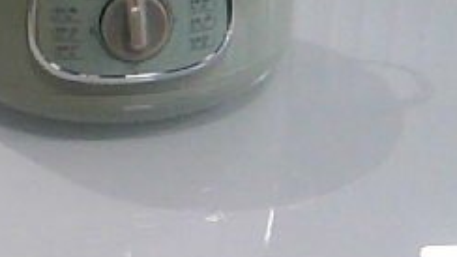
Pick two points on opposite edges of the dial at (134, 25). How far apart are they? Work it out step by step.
Real size ~ 4.0 cm
Endpoints: (102, 25), (171, 25)
Size in pixels = 171 - 102 = 69 px
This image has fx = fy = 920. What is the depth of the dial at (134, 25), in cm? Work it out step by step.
Depth = focal length * real size / size in pixels = 920 * 4.0 / 69 = 53.3 cm
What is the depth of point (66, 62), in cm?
54.5
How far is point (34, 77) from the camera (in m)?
0.563
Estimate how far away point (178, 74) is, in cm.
55.1
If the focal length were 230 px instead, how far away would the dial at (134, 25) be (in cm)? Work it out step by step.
Depth = focal length * real size / size in pixels = 230 * 4.0 / 69 = 13.3 cm
